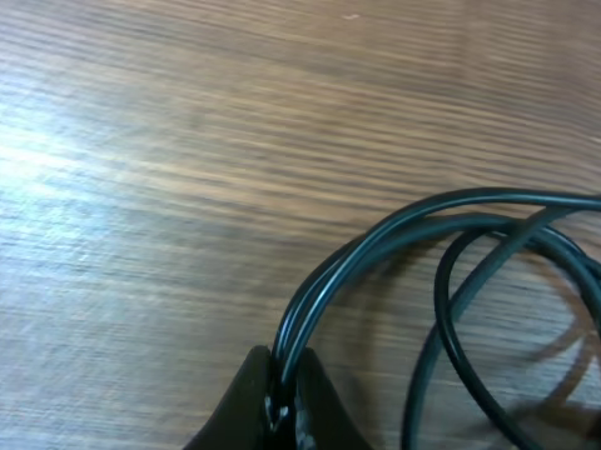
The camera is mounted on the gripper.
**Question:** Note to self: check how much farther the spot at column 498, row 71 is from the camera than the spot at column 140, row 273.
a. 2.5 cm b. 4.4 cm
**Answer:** a

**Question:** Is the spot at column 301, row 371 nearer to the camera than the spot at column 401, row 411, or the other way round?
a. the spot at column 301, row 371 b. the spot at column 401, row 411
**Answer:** a

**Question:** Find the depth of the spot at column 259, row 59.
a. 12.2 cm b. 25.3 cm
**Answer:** a

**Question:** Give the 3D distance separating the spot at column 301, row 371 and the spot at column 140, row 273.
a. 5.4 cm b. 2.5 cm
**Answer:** a

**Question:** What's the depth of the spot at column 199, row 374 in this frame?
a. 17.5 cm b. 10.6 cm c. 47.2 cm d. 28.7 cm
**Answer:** b

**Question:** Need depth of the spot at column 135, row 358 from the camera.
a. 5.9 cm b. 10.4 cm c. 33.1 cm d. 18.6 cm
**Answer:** b

